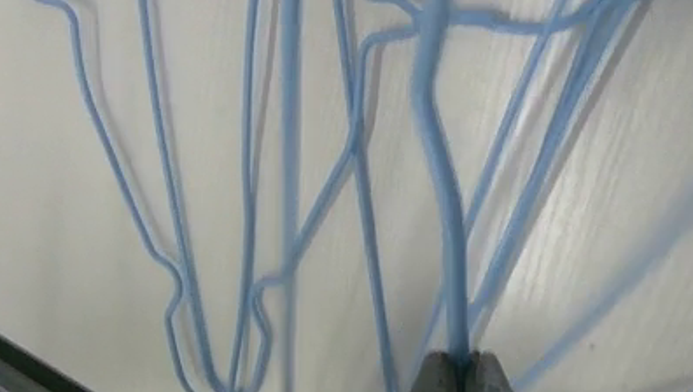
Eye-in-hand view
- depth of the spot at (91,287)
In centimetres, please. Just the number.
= 46.0
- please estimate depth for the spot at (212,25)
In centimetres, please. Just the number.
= 36.7
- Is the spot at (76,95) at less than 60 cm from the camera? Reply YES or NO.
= YES
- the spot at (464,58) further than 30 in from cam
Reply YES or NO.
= NO
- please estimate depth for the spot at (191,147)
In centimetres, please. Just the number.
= 39.1
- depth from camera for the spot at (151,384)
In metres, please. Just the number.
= 0.451
